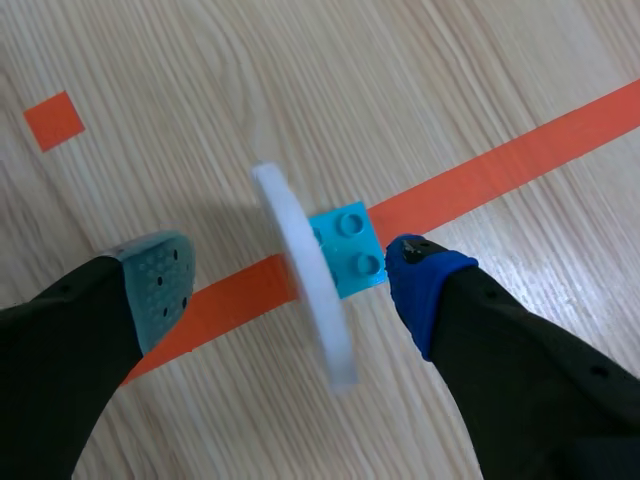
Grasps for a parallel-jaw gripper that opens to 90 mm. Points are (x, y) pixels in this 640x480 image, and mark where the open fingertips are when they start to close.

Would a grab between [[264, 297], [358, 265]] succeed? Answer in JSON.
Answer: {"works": true}

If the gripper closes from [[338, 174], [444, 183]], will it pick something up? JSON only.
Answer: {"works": false, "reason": "misses"}

